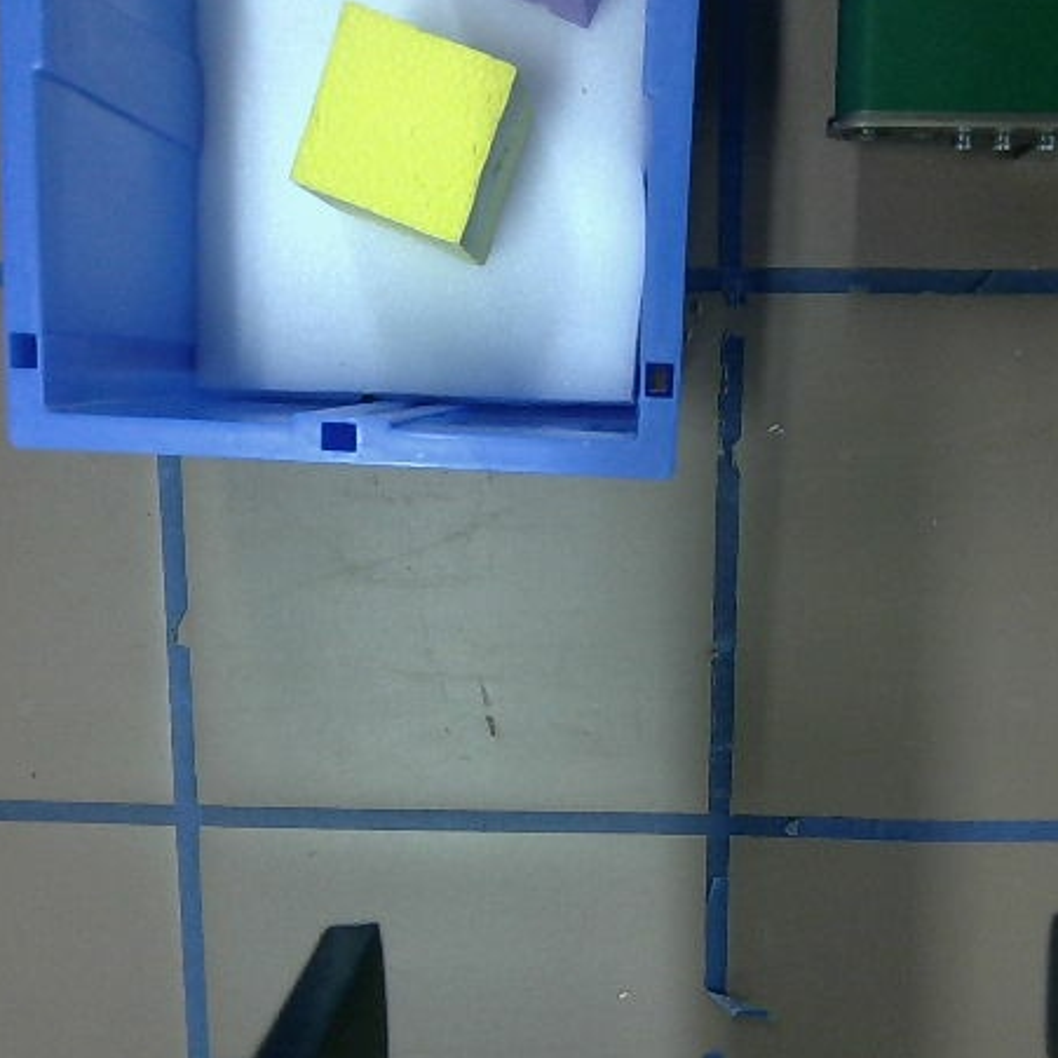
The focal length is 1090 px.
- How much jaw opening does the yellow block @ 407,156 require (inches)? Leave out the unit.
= 2.4
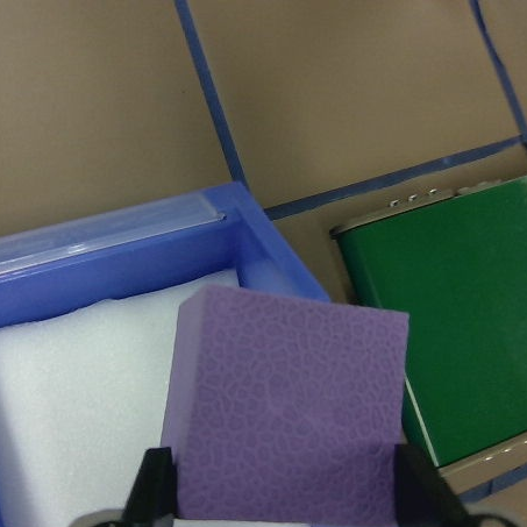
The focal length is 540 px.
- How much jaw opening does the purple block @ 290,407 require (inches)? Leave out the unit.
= 2.6
